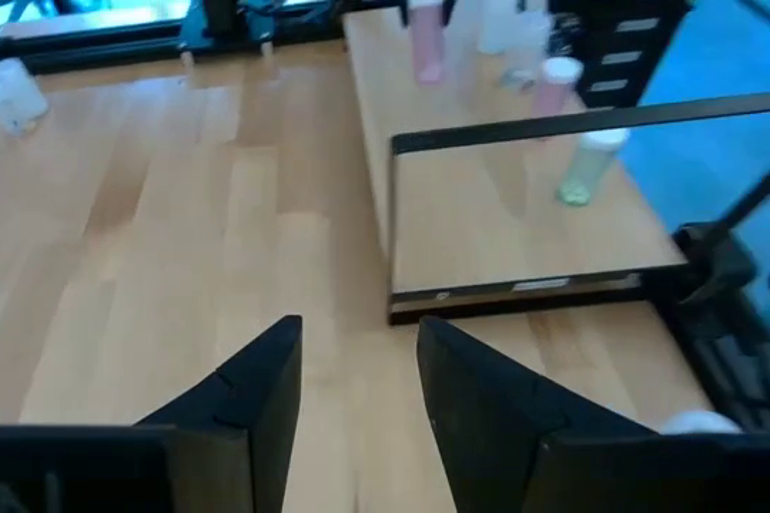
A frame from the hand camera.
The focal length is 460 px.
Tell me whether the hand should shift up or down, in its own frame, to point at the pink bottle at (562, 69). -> up
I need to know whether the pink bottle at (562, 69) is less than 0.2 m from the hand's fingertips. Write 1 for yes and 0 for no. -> 0
